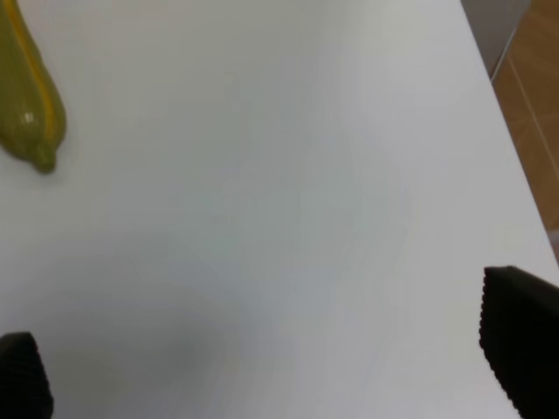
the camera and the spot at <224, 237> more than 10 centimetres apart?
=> yes
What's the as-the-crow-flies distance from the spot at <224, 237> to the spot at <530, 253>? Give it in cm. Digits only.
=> 18.3
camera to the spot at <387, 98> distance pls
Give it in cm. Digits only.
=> 36.3
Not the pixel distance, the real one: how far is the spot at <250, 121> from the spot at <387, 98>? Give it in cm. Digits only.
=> 9.6
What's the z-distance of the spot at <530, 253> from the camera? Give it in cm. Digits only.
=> 31.5
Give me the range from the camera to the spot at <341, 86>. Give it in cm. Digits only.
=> 36.9
